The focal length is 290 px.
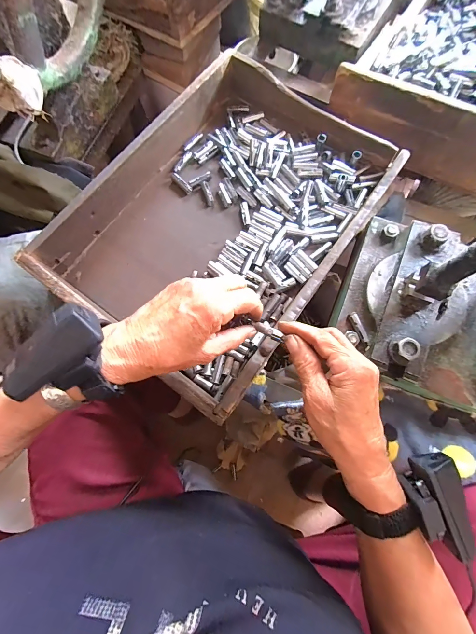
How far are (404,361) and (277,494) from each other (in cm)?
57.8

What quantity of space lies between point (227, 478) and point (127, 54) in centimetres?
98.9

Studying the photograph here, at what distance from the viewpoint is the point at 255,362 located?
32.8cm

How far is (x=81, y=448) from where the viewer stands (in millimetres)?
353

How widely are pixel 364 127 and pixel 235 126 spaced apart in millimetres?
224

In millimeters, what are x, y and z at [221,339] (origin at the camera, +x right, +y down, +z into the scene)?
(-15, 21, 271)

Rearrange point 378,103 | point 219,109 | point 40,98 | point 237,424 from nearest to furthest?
point 40,98 → point 378,103 → point 219,109 → point 237,424

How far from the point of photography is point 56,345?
193mm

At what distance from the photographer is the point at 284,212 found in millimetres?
439

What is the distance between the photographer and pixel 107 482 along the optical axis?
1.199 ft

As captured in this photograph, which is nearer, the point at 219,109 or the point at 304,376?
the point at 304,376

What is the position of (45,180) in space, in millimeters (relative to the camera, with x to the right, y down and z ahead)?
(-326, -230, 495)

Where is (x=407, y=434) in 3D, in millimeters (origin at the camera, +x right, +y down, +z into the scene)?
(214, 148, 371)

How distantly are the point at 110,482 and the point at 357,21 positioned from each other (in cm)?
89.1

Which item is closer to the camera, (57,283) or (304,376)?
(304,376)

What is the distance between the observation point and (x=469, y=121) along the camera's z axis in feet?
1.351

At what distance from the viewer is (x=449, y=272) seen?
290 millimetres

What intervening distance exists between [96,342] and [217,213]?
0.319 metres

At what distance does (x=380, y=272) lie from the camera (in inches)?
15.01

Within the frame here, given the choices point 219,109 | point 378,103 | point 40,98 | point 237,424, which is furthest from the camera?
point 237,424

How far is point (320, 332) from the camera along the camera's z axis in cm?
26.9

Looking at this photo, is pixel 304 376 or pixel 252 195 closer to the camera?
pixel 304 376

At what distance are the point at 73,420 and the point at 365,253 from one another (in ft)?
1.409
